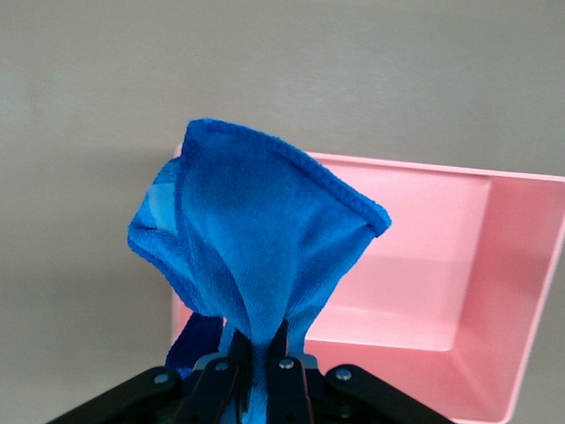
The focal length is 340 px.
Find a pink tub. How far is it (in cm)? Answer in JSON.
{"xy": [436, 311], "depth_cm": 40.0}
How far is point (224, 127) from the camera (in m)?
0.140
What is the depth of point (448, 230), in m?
0.376
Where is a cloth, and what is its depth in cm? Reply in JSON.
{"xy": [252, 230], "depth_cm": 13.8}
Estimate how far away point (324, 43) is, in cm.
33.7
